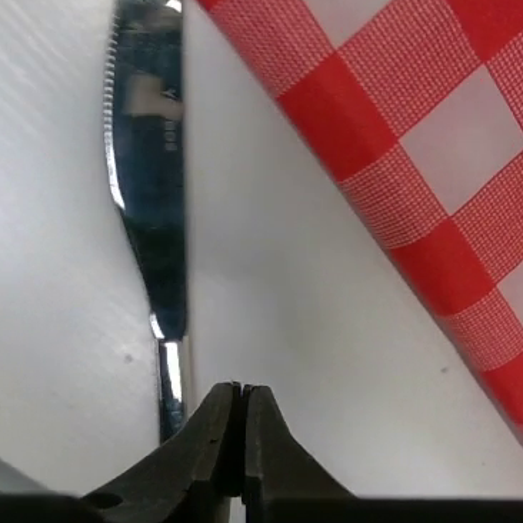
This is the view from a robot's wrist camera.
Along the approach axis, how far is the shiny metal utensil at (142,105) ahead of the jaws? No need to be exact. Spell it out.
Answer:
Sixty-six millimetres
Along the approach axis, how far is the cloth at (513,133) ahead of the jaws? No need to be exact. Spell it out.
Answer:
Sixty-seven millimetres
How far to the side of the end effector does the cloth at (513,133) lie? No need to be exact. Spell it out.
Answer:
Right: seventy-eight millimetres
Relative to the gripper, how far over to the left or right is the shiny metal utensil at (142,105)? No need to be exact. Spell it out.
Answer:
Left: twenty-nine millimetres
